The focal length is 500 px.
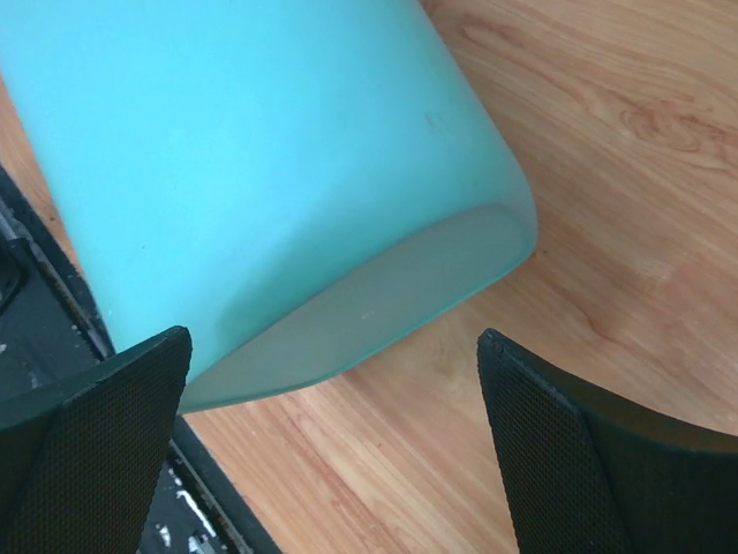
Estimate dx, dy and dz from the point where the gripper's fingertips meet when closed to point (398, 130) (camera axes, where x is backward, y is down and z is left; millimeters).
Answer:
(-1, -63, -20)

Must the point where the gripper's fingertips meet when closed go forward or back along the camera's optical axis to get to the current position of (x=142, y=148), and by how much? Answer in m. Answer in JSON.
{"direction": "forward", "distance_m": 0.025}

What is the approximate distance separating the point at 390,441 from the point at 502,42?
0.901ft

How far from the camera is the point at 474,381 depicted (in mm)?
308

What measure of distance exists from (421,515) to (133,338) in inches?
8.51

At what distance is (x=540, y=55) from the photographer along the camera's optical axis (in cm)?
32.3

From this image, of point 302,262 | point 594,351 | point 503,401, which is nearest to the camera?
point 503,401

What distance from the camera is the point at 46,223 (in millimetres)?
480

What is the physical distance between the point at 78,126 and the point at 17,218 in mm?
397

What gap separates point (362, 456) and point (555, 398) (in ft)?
0.838

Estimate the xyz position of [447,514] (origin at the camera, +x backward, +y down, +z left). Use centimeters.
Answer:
(-30.3, 14.4, -4.8)

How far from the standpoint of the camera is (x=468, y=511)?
11.75 inches

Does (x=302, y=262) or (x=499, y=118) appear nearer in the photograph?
(x=302, y=262)

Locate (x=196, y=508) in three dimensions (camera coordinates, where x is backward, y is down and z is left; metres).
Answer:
(-0.368, 0.174, 0.130)

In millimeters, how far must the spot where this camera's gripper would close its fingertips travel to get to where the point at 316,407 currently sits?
210

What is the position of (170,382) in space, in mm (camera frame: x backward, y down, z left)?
(-131, 28, 53)

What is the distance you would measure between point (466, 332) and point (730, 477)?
0.870 feet

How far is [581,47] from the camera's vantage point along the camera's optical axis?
0.314m

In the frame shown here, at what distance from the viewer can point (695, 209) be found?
27.9 cm

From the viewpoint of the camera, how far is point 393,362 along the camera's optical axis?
329 millimetres

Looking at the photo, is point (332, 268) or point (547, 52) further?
point (547, 52)

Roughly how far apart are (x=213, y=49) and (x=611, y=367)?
0.257 meters

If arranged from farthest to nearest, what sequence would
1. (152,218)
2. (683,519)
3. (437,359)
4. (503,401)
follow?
(437,359) → (152,218) → (503,401) → (683,519)

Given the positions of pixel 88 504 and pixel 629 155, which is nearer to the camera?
pixel 88 504

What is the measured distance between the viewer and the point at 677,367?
271 millimetres

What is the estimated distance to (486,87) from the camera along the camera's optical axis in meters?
0.333

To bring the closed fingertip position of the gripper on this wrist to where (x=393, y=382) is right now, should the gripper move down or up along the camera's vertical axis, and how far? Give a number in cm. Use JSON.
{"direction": "down", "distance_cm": 5.1}
